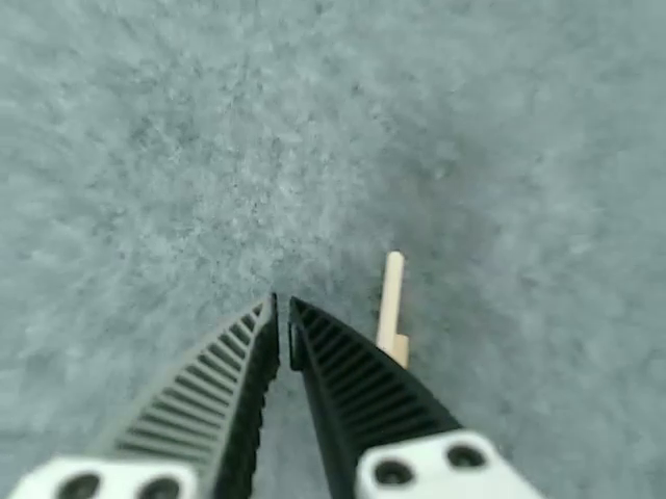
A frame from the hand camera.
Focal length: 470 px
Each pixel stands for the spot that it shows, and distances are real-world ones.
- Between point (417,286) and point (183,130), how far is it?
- Roughly 3.6 inches.
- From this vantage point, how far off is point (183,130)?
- Roughly 5.7 inches.
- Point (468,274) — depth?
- Roughly 6.6 inches.
